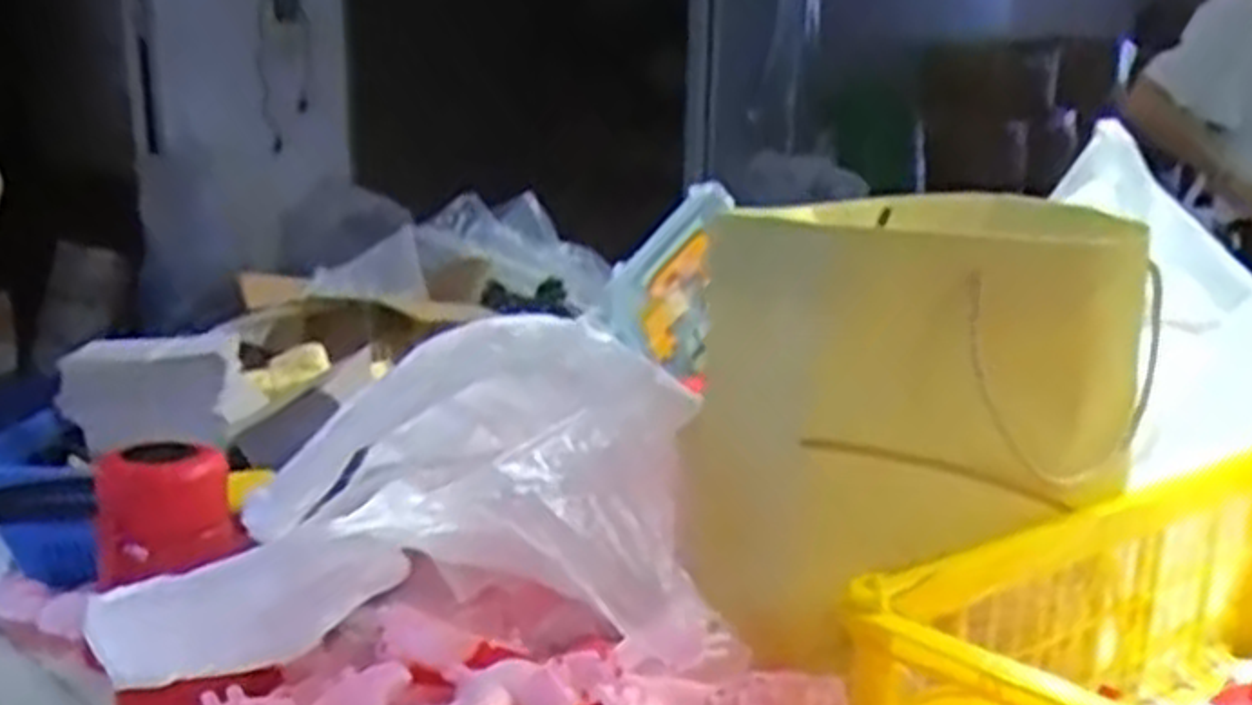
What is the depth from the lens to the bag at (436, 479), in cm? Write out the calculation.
Edge pixels: (85, 634), (709, 607)
Actual size parallel to the image plane ≈ 30.8 cm
Apparent size = √((709 - 85)² + (634 - 607)²) = 625 px
Focal length ≈ 1230 px
Depth = focal length · actual size / apparent size = 1230 · 30.8 / 625 = 60.6 cm
